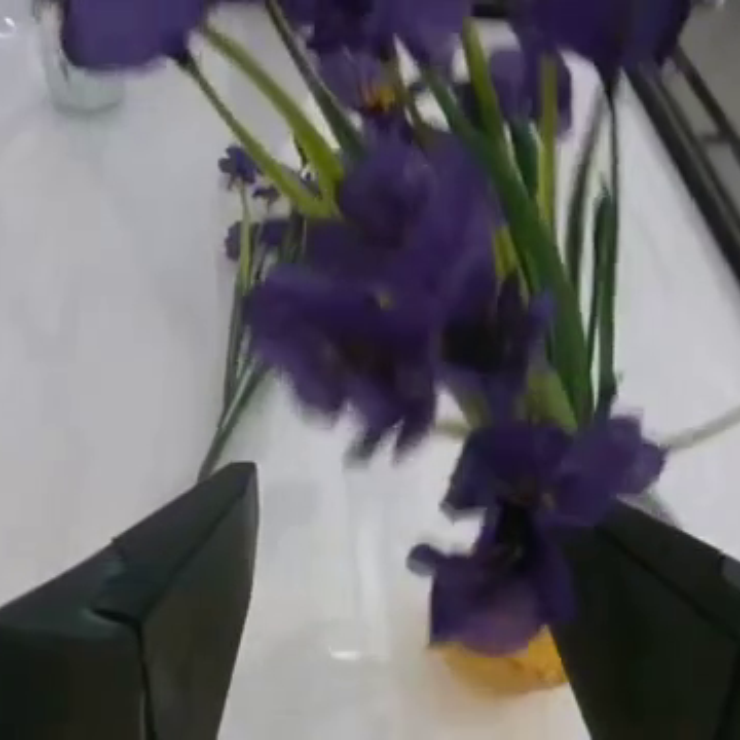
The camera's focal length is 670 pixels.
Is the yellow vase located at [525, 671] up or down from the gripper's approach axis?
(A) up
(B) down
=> B
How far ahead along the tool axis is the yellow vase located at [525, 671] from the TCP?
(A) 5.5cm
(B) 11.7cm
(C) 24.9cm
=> B
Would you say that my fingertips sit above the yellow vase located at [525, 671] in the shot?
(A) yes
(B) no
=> A
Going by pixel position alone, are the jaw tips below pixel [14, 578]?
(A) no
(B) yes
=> A
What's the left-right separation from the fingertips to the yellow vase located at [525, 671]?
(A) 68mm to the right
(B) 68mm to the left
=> A
